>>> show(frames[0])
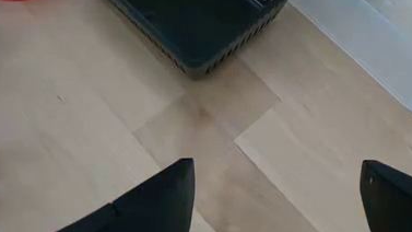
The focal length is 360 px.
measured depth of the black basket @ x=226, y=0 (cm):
28.5
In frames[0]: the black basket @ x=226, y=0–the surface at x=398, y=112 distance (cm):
15.9
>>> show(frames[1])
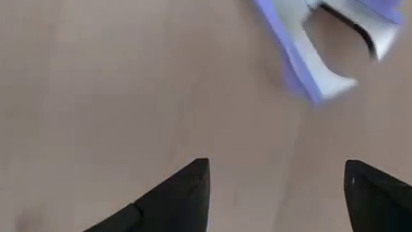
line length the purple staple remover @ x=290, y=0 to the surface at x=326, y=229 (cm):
9.4
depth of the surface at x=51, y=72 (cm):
12.9
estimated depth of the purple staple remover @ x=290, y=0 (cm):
11.5
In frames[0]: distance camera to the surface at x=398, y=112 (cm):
24.9
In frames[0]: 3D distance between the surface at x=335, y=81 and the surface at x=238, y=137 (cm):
8.7
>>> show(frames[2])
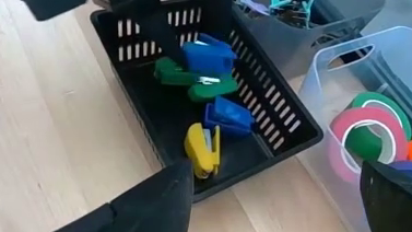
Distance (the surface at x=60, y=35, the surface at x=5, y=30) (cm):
4.1
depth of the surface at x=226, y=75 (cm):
29.9
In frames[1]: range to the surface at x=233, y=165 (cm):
13.8
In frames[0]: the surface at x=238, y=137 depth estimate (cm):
24.3
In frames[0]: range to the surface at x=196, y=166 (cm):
23.5
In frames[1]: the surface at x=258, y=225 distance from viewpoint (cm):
14.2
